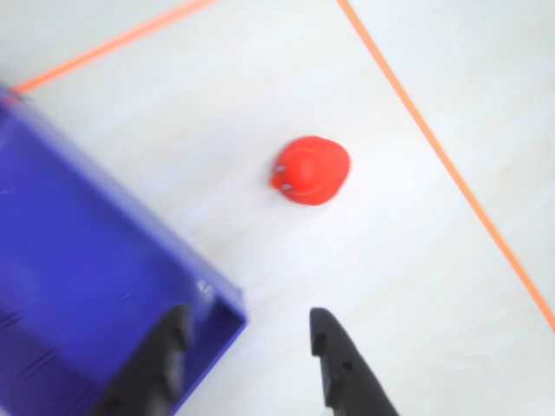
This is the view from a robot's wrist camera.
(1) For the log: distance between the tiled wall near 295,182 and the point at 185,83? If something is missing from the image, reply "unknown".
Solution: unknown
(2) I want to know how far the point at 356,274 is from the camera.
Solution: Maybe 23.3 centimetres.
